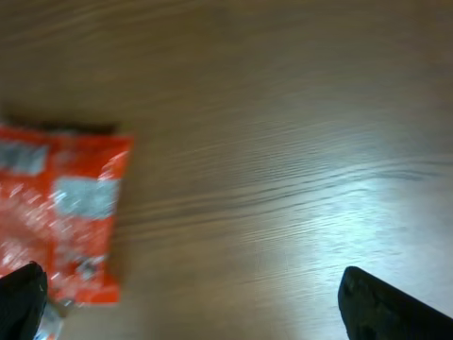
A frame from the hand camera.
remaining stroke from fingertips to the red snack packet (centimetres): 12.5
the red snack packet left/right of gripper: left
